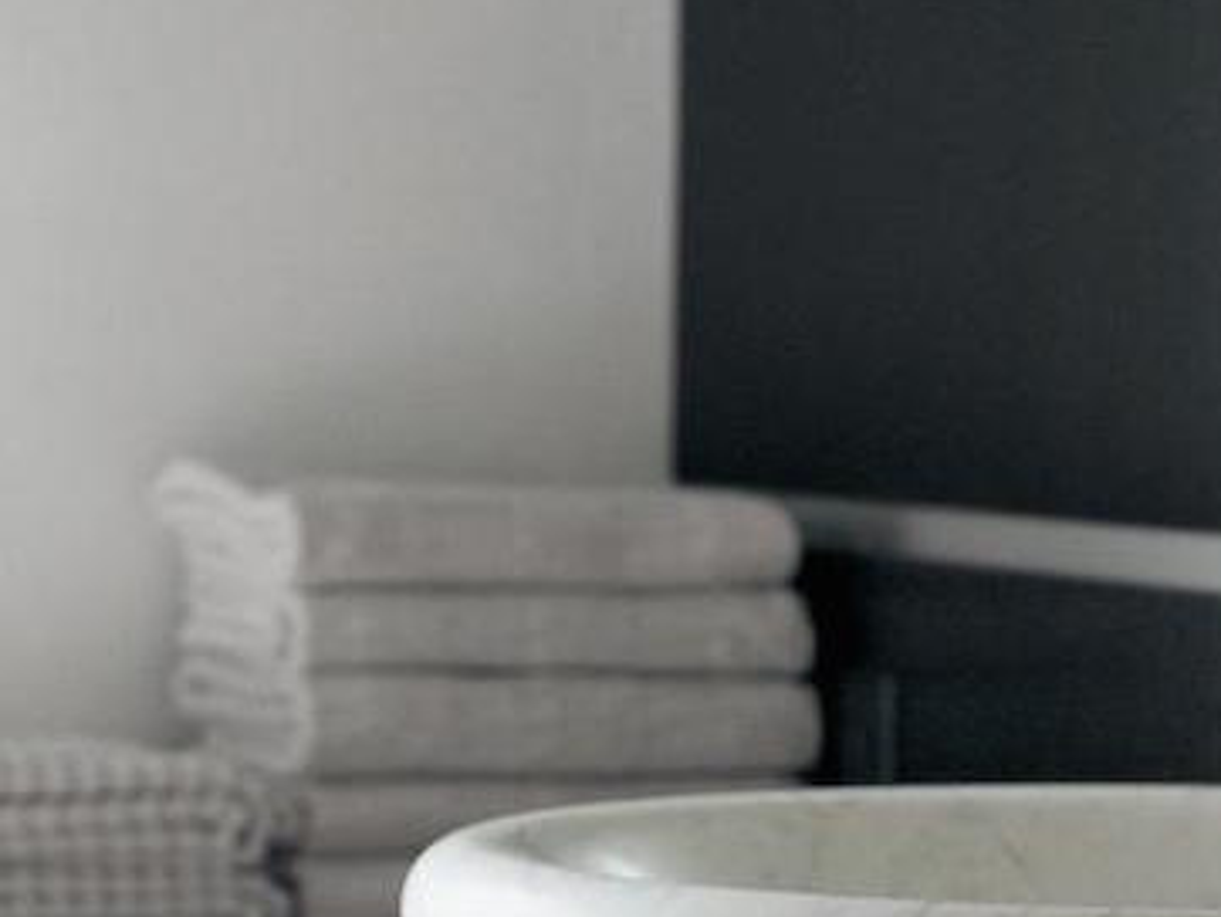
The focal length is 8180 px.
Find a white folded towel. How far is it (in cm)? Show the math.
Pixel: (468, 532)
Edge pixels: (160, 516), (799, 539)
Span in pixels = sqrt((799 - 160)^2 + (539 - 516)^2) = 639 px
True span ≈ 26.5 cm
Distance = focal length * true span / span in pixels = 8180 * 26.5 / 639 = 339.2 cm
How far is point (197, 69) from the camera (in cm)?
354.2
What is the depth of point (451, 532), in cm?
336.0
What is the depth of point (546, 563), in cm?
337.4
